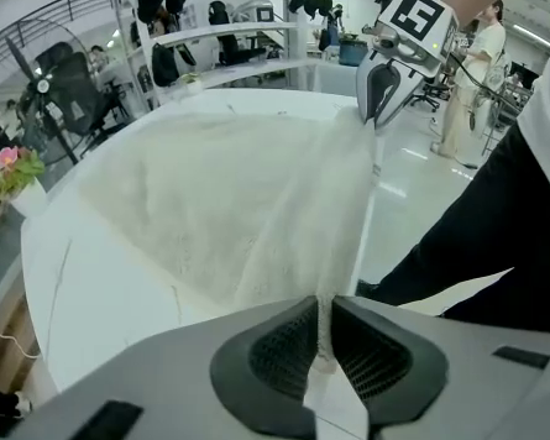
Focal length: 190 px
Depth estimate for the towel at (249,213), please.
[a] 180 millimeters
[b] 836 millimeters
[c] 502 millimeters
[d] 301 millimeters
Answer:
[a]
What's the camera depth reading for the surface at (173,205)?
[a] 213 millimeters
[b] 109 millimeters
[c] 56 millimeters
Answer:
[a]
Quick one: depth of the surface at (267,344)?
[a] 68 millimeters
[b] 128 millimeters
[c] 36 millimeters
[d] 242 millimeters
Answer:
[a]
